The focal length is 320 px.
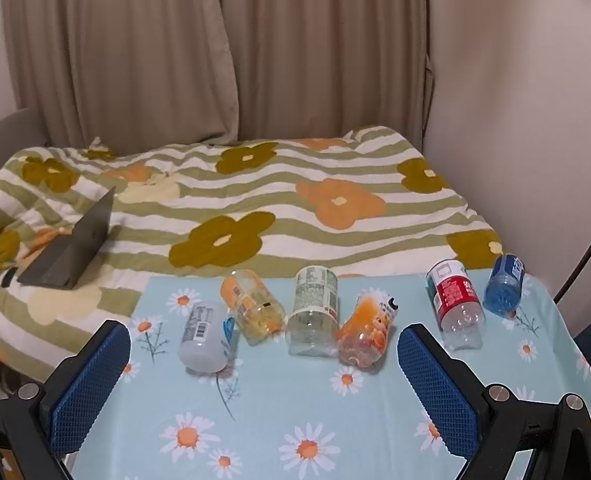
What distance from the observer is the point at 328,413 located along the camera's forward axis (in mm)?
325

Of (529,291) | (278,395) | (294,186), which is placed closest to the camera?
(278,395)

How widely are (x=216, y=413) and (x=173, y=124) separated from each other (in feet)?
4.747

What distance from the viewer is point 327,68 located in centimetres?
138.8

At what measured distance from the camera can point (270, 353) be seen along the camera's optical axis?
39.3 cm

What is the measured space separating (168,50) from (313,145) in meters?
0.824

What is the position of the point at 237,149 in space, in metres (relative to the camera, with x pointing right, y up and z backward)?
(-0.260, 0.413, -1.382)

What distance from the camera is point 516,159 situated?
2.839 feet

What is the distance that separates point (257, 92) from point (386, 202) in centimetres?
88.3

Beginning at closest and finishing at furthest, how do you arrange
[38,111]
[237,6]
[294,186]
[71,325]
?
[71,325] < [294,186] < [237,6] < [38,111]

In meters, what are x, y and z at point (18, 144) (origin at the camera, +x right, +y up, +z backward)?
(-1.378, 0.481, -1.083)

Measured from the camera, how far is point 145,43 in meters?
1.158

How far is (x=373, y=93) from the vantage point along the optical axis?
5.033ft

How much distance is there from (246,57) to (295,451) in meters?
1.488

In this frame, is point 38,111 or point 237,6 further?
point 38,111

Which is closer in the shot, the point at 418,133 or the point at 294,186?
the point at 294,186

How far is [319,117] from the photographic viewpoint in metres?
1.547

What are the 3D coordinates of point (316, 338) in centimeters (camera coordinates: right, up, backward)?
(2.7, -12.4, -38.8)

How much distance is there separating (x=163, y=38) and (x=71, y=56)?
1.726ft

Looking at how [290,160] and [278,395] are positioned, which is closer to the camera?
[278,395]

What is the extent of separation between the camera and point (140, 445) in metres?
0.273

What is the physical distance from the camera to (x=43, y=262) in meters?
0.761

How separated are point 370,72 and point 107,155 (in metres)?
1.473
